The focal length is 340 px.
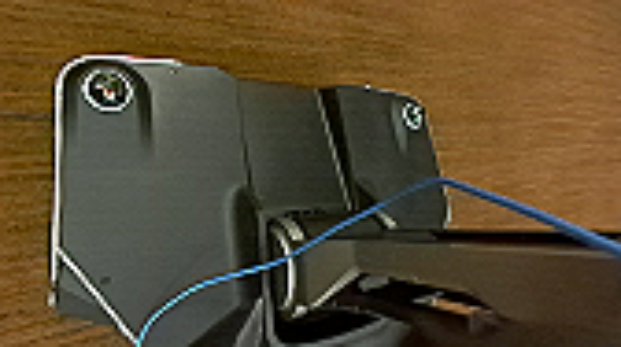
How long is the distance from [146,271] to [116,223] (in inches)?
2.62

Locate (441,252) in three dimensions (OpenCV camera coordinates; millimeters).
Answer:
(97, 59, 248)

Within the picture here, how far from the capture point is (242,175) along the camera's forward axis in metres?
0.478

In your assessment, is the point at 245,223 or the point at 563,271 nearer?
the point at 563,271

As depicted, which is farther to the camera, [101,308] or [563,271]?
[101,308]

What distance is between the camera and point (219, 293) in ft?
1.385

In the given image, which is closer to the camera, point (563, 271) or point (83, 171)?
point (563, 271)

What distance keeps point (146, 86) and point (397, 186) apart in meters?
0.444

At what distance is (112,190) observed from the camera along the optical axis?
15.87 inches

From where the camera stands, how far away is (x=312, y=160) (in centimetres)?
59.0

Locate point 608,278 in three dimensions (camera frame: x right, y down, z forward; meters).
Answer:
(0.143, 0.051, 0.161)

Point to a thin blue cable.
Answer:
[364,215]

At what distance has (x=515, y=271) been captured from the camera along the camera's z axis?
0.200 metres

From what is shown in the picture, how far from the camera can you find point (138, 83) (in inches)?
17.47

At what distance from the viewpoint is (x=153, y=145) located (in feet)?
1.434

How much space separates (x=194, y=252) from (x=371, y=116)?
401 mm

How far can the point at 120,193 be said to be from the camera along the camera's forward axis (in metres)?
0.406

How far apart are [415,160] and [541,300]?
1.646 ft
